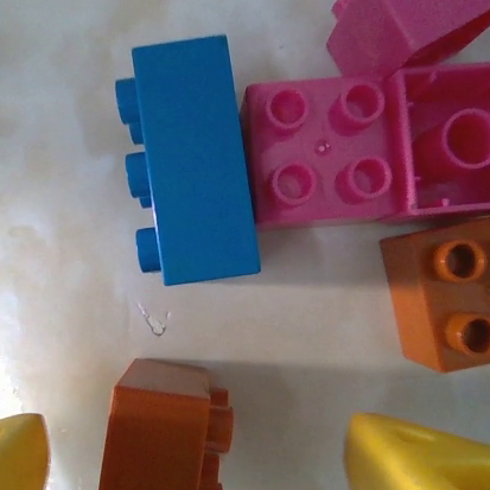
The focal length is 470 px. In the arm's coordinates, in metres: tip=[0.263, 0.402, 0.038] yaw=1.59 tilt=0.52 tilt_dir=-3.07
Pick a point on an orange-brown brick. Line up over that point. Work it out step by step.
Orange-brown brick: at (159, 452)
Where the gripper would land: (198, 437)
Error right in the picture: about -0.007 m
Error up in the picture: about -0.002 m
Picture right, in the arm's axes = (cos(yaw), sin(yaw)) = (cos(1.59), sin(1.59)) = (-0.019, 1.000)
Picture up, in the arm's axes = (-sin(yaw), cos(yaw)) = (-1.000, -0.019)
Move = error right * picture right + error up * picture up = -0.007 * (-0.019, 1.000) + (-0.002) * (-1.000, -0.019) = (0.002, -0.007) m
Target = tip + move = (0.263, 0.402) + (0.002, -0.007) = (0.265, 0.395) m
Distance to move = sqrt(0.002^2 + (-0.007)^2) = 0.007 m
Lined up before the move (within 0.02 m)? 0.007 < 0.02, so yes
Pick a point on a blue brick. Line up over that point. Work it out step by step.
Blue brick: at (189, 161)
Where the gripper would land: (198, 437)
Error right in the picture: about -0.001 m
Error up in the picture: about 0.054 m
Picture right, in the arm's axes = (cos(yaw), sin(yaw)) = (cos(1.59), sin(1.59)) = (-0.019, 1.000)
Picture up, in the arm's axes = (-sin(yaw), cos(yaw)) = (-1.000, -0.019)
Move = error right * picture right + error up * picture up = -0.001 * (-0.019, 1.000) + 0.054 * (-1.000, -0.019) = (-0.054, -0.002) m
Target = tip + move = (0.263, 0.402) + (-0.054, -0.002) = (0.209, 0.400) m
Distance to move = sqrt((-0.054)^2 + (-0.002)^2) = 0.054 m
Lined up before the move (within 0.02 m)? 0.054 >= 0.02, so no
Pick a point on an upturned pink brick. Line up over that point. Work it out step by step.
Upturned pink brick: at (468, 138)
Where the gripper would land: (198, 437)
Error right in the picture: about 0.060 m
Error up in the picture: about 0.063 m
Picture right, in the arm's axes = (cos(yaw), sin(yaw)) = (cos(1.59), sin(1.59)) = (-0.019, 1.000)
Picture up, in the arm's axes = (-sin(yaw), cos(yaw)) = (-1.000, -0.019)
Move = error right * picture right + error up * picture up = 0.060 * (-0.019, 1.000) + 0.063 * (-1.000, -0.019) = (-0.064, 0.059) m
Target = tip + move = (0.263, 0.402) + (-0.064, 0.059) = (0.199, 0.461) m
Distance to move = sqrt((-0.064)^2 + 0.059^2) = 0.087 m
Lined up before the move (within 0.02 m)? 0.087 >= 0.02, so no
